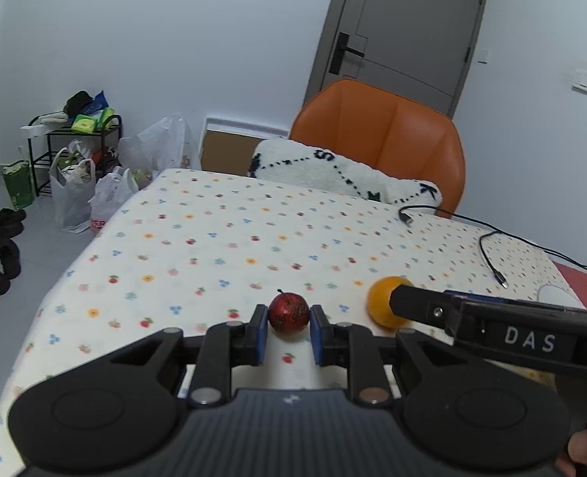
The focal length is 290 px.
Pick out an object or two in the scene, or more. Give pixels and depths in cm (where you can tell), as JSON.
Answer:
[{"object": "flower-print table", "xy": [224, 240], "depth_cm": 23.5}, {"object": "white plate", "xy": [555, 294]}, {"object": "white cushion", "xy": [332, 171], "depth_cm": 64.0}, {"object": "black cable", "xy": [499, 276]}, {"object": "orange chair", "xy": [386, 136], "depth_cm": 72.5}]

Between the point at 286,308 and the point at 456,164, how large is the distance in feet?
2.219

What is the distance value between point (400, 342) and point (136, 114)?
5.543 ft

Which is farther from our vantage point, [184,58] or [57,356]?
[184,58]

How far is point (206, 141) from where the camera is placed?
1.364 m

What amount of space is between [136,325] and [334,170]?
1.864 ft

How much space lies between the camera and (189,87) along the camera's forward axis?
4.205ft

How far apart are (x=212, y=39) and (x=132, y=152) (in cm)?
69.8

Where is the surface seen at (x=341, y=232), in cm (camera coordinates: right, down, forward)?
(4.9, -0.6, 29.1)

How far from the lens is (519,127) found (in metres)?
0.921

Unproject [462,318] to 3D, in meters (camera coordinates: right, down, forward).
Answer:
(0.065, 0.030, 0.094)

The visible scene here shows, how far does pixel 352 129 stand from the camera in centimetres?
71.6

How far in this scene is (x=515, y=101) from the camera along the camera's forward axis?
36.44 inches

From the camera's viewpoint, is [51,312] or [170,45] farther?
[170,45]

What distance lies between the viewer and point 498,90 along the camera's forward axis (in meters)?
1.029

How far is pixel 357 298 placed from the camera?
21.4 cm

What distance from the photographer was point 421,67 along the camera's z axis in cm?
126.6

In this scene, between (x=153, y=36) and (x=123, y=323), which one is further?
(x=153, y=36)
